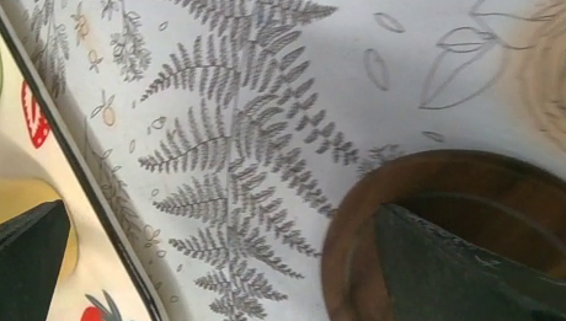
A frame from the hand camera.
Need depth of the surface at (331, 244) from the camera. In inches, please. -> about 6.9 inches
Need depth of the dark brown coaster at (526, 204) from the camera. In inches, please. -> about 5.4 inches
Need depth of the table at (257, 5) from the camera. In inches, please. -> about 6.8 inches
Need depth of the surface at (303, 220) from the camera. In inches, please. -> about 7.2 inches
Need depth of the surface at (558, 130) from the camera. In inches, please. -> about 5.2 inches
